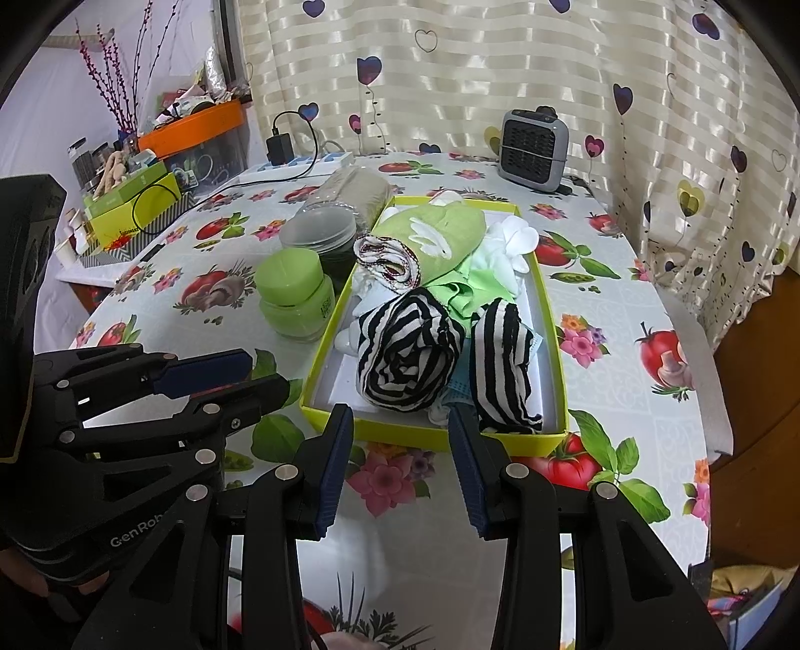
Vertical direction in the photo, the green towel at (420, 242) to the black-and-white striped cloth at (409, 341): down.
Against the small grey heater at (534, 138), in depth from the camera, the green-lidded jar at (293, 285) is closer.
Pushing the small grey heater at (534, 138) to the yellow tray at (390, 429) moves it, in depth from the camera, closer
The horizontal direction the green-lidded jar at (293, 285) must move in the image to reach the green towel at (420, 242) is right.
the green towel at (420, 242) is the destination; in depth from the camera, the small grey heater at (534, 138) goes closer
Pushing the black-and-white striped cloth at (409, 341) to the small grey heater at (534, 138) moves it, in depth from the camera, farther
